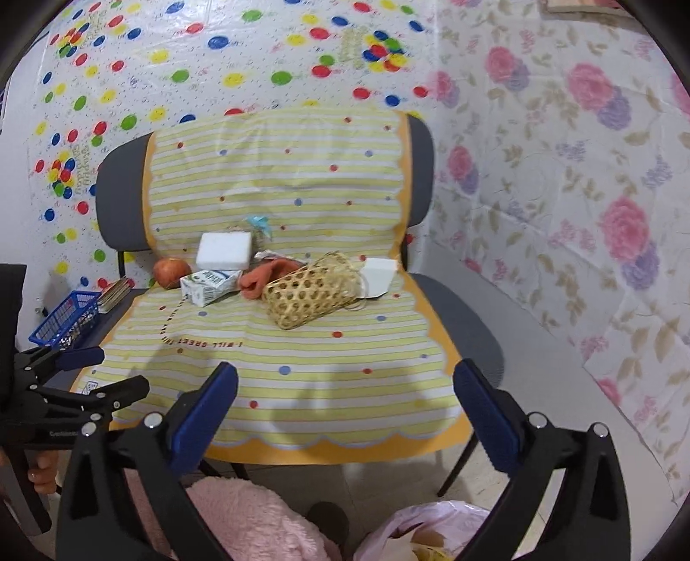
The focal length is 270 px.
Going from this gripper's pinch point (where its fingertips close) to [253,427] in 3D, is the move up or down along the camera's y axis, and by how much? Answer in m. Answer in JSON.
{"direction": "down", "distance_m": 0.112}

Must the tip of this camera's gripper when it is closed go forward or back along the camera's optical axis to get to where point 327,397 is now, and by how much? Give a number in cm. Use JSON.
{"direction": "forward", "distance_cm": 15.3}

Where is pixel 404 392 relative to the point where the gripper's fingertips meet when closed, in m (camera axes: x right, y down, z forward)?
(0.069, 0.080, 0.159)

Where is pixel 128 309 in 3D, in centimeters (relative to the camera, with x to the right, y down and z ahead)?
(-44.7, 3.7, 41.7)

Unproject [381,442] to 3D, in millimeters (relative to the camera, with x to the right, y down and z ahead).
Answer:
(40, 163, 253)

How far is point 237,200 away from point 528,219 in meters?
0.616

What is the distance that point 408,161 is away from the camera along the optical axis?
1.602 feet

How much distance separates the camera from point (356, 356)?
341 mm

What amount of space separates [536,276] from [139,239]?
903 mm

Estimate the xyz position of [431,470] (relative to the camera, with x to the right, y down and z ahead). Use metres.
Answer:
(0.241, 0.493, 0.583)

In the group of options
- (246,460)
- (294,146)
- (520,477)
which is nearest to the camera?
(520,477)

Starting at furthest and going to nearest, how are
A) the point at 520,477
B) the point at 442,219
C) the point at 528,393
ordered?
1. the point at 442,219
2. the point at 528,393
3. the point at 520,477

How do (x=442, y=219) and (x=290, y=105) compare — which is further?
(x=442, y=219)

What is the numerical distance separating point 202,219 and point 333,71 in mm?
514

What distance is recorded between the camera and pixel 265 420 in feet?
0.839

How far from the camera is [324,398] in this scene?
0.282 metres

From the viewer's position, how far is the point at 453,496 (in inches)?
19.83

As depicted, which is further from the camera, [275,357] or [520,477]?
[275,357]

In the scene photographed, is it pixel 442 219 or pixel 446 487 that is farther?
pixel 442 219

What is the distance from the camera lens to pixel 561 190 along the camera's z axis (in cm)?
36.5

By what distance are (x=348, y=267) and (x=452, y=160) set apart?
0.542 meters

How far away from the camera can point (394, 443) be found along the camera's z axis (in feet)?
0.830

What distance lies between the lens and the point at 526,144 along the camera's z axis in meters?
0.414

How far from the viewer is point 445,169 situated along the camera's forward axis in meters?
0.710

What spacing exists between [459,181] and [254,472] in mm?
993

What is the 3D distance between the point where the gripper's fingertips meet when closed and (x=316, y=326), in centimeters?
27.0

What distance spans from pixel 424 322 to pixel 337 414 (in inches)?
8.02
